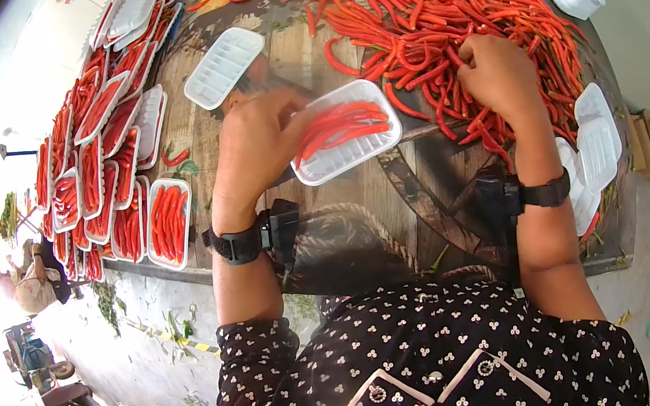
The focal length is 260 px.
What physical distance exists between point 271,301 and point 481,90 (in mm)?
327

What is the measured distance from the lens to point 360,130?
304 millimetres

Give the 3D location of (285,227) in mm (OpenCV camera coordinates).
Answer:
(-41, 26, 275)

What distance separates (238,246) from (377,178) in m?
0.176

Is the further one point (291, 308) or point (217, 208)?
point (291, 308)

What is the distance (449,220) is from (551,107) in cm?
23.5

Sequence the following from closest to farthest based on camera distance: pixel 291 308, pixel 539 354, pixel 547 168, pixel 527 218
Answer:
pixel 539 354 < pixel 547 168 < pixel 527 218 < pixel 291 308

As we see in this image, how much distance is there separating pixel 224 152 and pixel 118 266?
1.377ft

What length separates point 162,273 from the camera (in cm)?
37.3

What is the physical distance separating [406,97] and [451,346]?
0.927 feet

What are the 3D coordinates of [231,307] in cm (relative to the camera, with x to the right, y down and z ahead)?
(-10.9, 11.7, 27.0)

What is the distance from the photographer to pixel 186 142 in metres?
0.361

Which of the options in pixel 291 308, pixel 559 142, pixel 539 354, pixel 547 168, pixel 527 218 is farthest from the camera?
pixel 291 308

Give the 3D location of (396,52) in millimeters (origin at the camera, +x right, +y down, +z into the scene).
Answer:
(83, -186, 273)

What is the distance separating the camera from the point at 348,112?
30.4cm

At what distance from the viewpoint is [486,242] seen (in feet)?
0.926

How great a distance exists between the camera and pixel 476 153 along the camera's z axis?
0.283m

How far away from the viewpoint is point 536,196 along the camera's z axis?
0.194 meters

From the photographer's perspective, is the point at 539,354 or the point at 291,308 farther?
the point at 291,308

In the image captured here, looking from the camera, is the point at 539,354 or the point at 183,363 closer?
the point at 539,354

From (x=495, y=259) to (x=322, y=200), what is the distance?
9.33 inches

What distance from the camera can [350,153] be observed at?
0.309 meters

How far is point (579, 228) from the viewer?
236 mm
